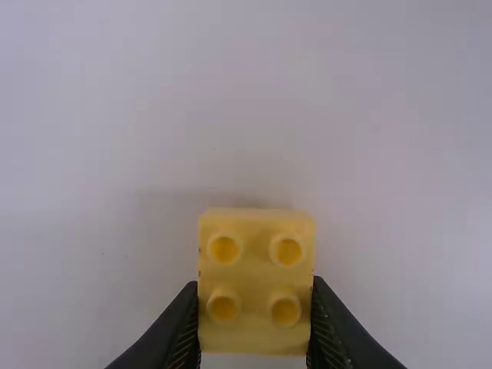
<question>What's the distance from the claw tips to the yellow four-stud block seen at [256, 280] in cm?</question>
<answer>I estimate 1.7 centimeters.</answer>
